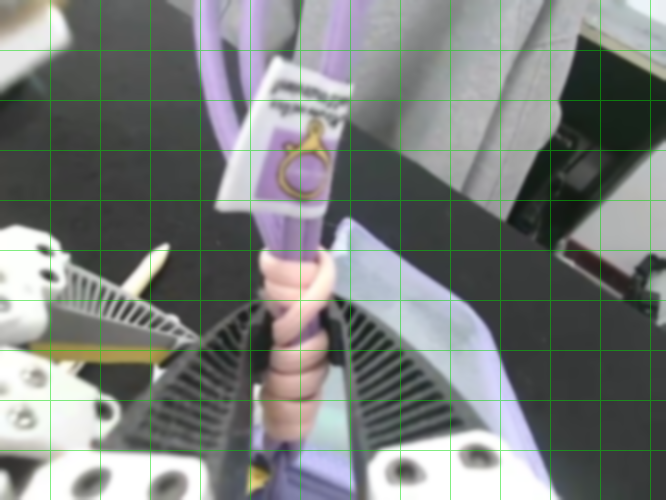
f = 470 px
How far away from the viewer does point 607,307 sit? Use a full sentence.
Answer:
The camera is separated from point 607,307 by 0.413 m.
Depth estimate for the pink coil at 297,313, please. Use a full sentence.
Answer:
The distance between the camera and the pink coil at 297,313 comes out to 0.118 m.
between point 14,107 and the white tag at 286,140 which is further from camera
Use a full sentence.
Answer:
Comparing point 14,107 with the white tag at 286,140, the object at greater depth is point 14,107.
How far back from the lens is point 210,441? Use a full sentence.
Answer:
The range from the camera to point 210,441 is 0.083 m.
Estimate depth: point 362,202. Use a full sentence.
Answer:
From the viewpoint of this photo, point 362,202 is 0.400 m away.
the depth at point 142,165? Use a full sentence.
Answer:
In this image, the depth of point 142,165 is roughly 0.342 m.
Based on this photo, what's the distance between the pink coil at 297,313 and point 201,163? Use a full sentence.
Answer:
The real-world distance between the pink coil at 297,313 and point 201,163 is approximately 0.277 m.
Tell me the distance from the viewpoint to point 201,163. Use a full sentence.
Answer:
Point 201,163 lies at roughly 0.364 m from the camera.
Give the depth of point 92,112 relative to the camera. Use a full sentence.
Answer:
From the lens, point 92,112 is about 0.362 m away.
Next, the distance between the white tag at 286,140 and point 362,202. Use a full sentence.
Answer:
As the crow flies, the white tag at 286,140 to point 362,202 is 0.309 m.
